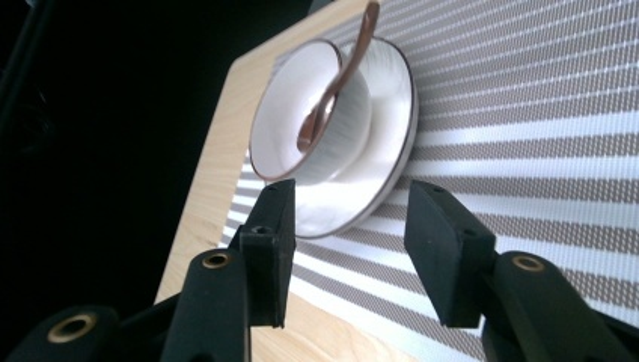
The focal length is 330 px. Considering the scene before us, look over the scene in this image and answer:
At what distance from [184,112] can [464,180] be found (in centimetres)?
114.9

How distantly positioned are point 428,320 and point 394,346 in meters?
0.032

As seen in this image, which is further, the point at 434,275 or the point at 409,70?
the point at 409,70

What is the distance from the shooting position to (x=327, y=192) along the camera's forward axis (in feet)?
0.960

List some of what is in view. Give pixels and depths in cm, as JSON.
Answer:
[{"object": "bowl", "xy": [332, 128], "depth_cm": 21.5}]

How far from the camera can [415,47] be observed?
0.909 ft

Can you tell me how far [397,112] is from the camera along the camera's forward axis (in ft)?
0.844

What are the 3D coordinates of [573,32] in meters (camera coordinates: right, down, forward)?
(0.145, -0.085, 0.185)

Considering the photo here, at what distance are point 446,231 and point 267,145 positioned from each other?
22.9cm

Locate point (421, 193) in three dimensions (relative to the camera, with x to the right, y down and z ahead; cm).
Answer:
(2.9, 0.4, 9.4)

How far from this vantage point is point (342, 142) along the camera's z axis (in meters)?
0.226

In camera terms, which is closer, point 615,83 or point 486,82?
point 615,83

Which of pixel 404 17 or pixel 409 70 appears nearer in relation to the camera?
pixel 409 70

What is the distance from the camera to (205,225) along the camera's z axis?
1.663 ft

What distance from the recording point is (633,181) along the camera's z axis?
14.7cm

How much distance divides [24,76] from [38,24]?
0.140 metres

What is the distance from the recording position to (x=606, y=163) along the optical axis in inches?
6.15

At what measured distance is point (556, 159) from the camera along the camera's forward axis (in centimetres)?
17.2
